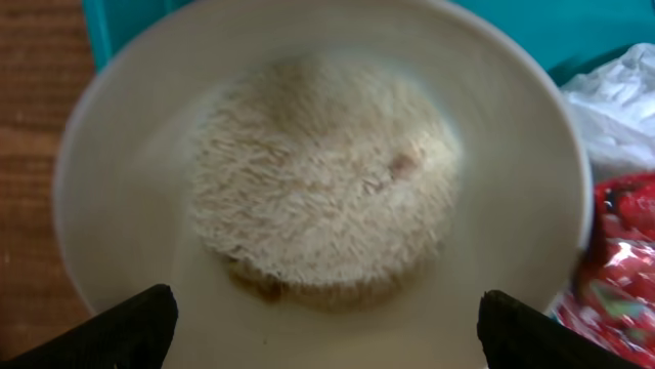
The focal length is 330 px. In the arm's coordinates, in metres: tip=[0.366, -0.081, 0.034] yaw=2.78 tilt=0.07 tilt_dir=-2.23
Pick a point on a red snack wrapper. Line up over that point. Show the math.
Red snack wrapper: at (606, 309)
Going straight down, the gripper lands at: (324, 237)
Offset right in the image ≈ 0.075 m
Offset up in the image ≈ 0.005 m (measured in the arm's xy plane; from this camera angle, the point appears below the landing spot)
Image right, in the arm's axes = (cos(yaw), sin(yaw)) = (cos(2.78), sin(2.78)) = (-0.935, 0.354)
Image up, in the arm's axes = (-sin(yaw), cos(yaw)) = (-0.354, -0.935)
Move = offset right × image right + offset up × image up = 0.075 × (-0.935, 0.354) + 0.005 × (-0.354, -0.935) = (-0.072, 0.022) m
Target = tip + move = (0.366, -0.081) + (-0.072, 0.022) = (0.294, -0.059) m
Distance to move = √((-0.072)² + 0.022²) = 0.075 m
Lined up already (within 0.02 m)? 0.075 ≥ 0.02, so no
